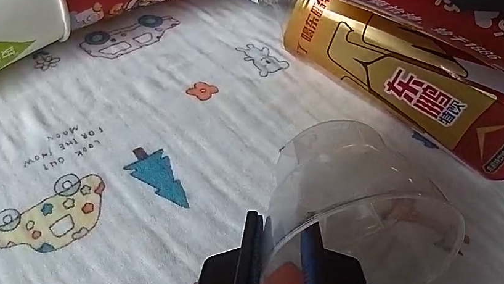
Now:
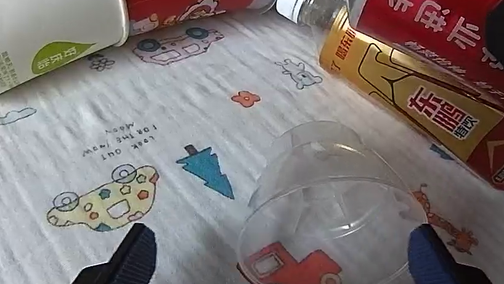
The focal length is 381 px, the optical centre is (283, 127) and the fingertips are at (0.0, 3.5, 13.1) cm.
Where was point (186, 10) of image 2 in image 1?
out of view
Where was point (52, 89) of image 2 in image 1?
out of view
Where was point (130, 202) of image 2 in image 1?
[74, 217]
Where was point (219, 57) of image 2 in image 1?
[173, 46]
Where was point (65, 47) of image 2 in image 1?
[2, 47]
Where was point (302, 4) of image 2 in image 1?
out of view
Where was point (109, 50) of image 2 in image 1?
[54, 47]
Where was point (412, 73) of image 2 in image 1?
[388, 53]
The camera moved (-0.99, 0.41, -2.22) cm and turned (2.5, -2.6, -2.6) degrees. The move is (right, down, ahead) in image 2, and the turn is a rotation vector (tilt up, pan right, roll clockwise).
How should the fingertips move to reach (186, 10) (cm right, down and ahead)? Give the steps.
Same point in image 1: out of view, so can't triangulate
Depth by eye: about 19.5 cm
Right of the camera: about -5.3 cm
Down from the camera: about -6.3 cm
Offset = (right, down, depth) - fingertips = (-5.3, -6.3, 19.5) - (0.0, 3.5, 13.1) = (-5.3, -9.8, 6.4) cm
Between the fingers? no
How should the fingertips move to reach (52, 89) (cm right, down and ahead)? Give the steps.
Same point in image 1: out of view, so can't triangulate
Depth by eye: about 17.2 cm
Right of the camera: about -12.1 cm
Down from the camera: about -2.0 cm
Offset = (right, down, depth) - fingertips = (-12.1, -2.0, 17.2) - (0.0, 3.5, 13.1) = (-12.1, -5.5, 4.1) cm
Between the fingers? no
